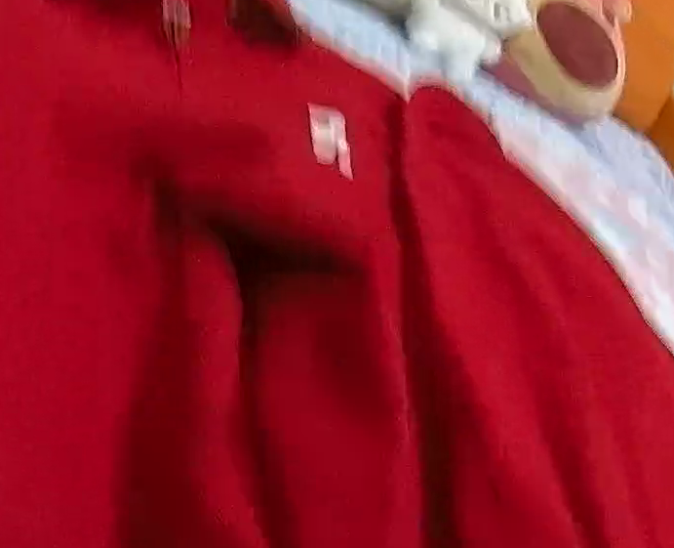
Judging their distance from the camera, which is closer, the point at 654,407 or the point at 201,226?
the point at 201,226

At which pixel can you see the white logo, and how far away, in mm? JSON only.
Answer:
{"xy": [330, 139], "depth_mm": 300}

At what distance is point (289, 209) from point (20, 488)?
0.144 meters

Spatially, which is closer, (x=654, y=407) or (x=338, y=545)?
(x=338, y=545)

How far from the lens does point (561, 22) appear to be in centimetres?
72.2

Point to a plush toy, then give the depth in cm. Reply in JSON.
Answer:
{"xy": [466, 6], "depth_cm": 64.4}

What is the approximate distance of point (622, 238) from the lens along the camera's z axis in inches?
20.51

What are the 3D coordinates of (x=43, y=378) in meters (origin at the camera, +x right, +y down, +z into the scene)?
(-0.076, 0.024, 0.143)

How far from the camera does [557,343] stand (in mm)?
273

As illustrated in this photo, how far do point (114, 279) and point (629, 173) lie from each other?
896mm

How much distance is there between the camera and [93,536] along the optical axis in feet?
0.401

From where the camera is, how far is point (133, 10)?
310mm

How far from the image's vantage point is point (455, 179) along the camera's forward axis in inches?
13.11

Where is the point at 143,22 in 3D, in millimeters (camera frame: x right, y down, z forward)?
(-103, -148, 312)

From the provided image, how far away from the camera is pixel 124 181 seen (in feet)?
0.694

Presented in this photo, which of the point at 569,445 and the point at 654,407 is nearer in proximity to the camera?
the point at 569,445

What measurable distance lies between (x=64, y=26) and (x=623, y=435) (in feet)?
1.067

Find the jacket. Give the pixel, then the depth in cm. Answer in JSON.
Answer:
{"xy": [89, 363], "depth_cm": 15.5}

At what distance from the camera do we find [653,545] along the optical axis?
8.29 inches

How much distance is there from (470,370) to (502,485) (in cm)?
4.9
